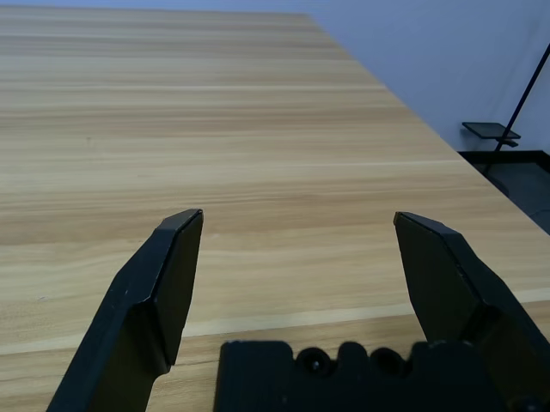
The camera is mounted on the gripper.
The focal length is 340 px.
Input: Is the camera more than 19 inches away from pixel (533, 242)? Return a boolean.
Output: false
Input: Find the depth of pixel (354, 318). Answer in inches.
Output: 7.5
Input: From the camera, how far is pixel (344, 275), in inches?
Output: 8.4
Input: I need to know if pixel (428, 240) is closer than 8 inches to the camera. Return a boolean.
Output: true
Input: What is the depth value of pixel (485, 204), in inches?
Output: 10.7
